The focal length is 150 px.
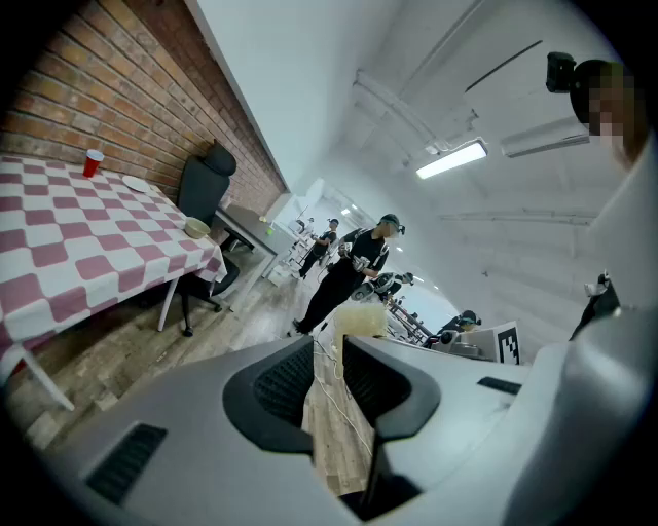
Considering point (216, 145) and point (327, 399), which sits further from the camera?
point (327, 399)

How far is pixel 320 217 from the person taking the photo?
4.840 m

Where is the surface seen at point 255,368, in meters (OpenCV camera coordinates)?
(-0.035, 0.052, 0.063)

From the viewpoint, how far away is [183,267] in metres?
0.444

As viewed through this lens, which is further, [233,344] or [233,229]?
[233,229]

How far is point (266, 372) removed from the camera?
0.062m

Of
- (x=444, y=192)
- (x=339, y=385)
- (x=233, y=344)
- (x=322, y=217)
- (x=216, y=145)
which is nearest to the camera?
(x=216, y=145)

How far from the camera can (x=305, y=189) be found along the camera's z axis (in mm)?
2998

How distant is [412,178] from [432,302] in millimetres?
3515

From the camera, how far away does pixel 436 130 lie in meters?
1.248

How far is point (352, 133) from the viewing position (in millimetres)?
2594

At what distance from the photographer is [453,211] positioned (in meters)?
2.775

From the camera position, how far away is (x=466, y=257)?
333.5cm

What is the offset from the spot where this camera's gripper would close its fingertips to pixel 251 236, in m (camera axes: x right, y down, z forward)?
(-0.671, -0.258, 1.139)

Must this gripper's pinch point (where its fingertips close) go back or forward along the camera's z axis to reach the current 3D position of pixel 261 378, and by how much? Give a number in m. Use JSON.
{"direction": "back", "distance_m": 0.051}

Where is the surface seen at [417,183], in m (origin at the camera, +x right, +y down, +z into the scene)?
(1.922, -1.669, 2.897)

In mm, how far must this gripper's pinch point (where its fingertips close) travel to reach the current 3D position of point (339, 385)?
1887

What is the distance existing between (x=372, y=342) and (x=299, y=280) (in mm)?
3706

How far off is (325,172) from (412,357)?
3584mm

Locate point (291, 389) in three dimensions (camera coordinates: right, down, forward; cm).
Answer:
(-2.3, 8.0, 7.9)

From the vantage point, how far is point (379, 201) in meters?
3.243

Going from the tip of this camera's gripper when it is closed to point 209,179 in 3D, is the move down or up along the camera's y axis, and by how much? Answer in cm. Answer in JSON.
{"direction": "up", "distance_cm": 60.9}

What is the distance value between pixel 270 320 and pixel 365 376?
1.894m

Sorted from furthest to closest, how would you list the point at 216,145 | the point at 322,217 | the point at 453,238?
the point at 322,217 > the point at 453,238 > the point at 216,145

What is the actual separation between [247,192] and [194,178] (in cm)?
107.2

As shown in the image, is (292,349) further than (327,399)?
No

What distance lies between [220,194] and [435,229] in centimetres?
411.5
